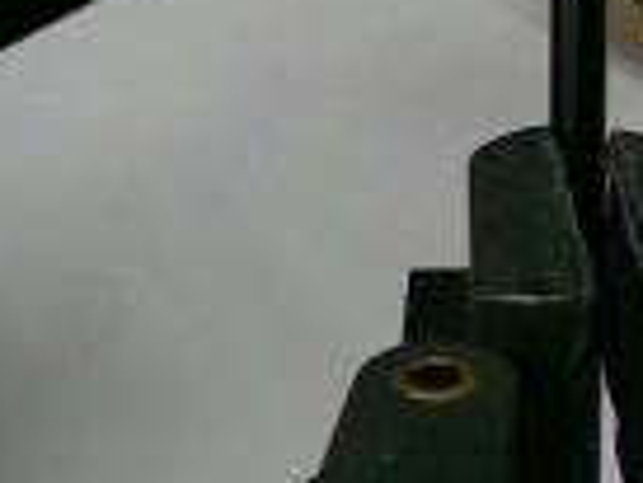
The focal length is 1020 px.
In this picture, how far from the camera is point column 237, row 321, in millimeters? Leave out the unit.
338

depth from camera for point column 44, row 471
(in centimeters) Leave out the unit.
32.3

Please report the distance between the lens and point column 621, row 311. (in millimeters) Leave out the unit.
84

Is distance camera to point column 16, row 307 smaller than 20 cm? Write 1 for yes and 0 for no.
0

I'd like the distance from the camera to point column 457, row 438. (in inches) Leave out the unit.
2.5

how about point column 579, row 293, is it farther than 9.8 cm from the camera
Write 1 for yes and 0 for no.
0

